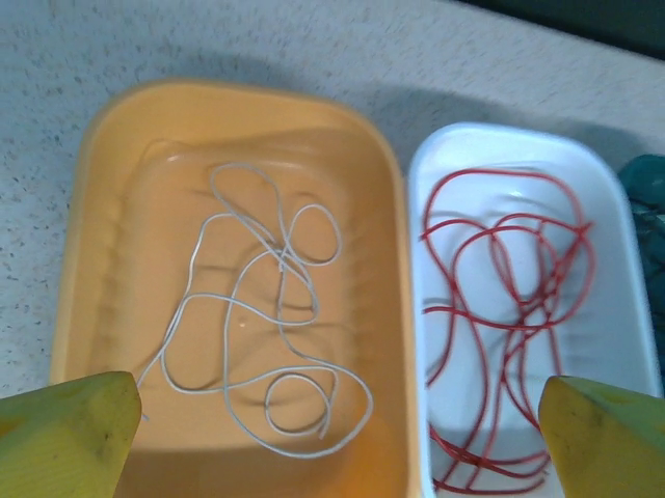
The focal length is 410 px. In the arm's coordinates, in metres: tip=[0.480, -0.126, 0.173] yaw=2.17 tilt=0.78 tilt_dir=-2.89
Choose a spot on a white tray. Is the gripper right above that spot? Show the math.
White tray: pixel (606, 341)
Spot straight below the gripper: (253, 368)
Gap right in the image ≈ 0.231 m
Gap up in the image ≈ 0.018 m
Image right, in the arm's axes = (cos(yaw), sin(yaw)) = (cos(2.17), sin(2.17)) = (-0.564, 0.826)
Image up, in the arm's axes = (-sin(yaw), cos(yaw)) = (-0.826, -0.564)
Move = gap right × image right + gap up × image up = 0.231 × (-0.564, 0.826) + 0.018 × (-0.826, -0.564) = (-0.145, 0.181) m
Goal = tip + move = (0.480, -0.126) + (-0.145, 0.181) = (0.335, 0.055) m
Length of the move = √((-0.145)² + 0.181²) = 0.232 m
Lined up (within 0.02 m)? 0.232 ≥ 0.02, so no
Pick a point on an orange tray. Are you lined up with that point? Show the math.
Orange tray: pixel (141, 201)
Spot straight below the gripper: (253, 368)
Gap right in the image ≈ -0.072 m
Gap up in the image ≈ 0.095 m
Image right, in the arm's axes = (cos(yaw), sin(yaw)) = (cos(2.17), sin(2.17)) = (-0.564, 0.826)
Image up, in the arm's axes = (-sin(yaw), cos(yaw)) = (-0.826, -0.564)
Move = gap right × image right + gap up × image up = -0.072 × (-0.564, 0.826) + 0.095 × (-0.826, -0.564) = (-0.038, -0.113) m
Goal = tip + move = (0.480, -0.126) + (-0.038, -0.113) = (0.442, -0.239) m
Length of the move = √((-0.038)² + (-0.113)²) = 0.119 m
Lined up (within 0.02 m)? 0.119 ≥ 0.02, so no
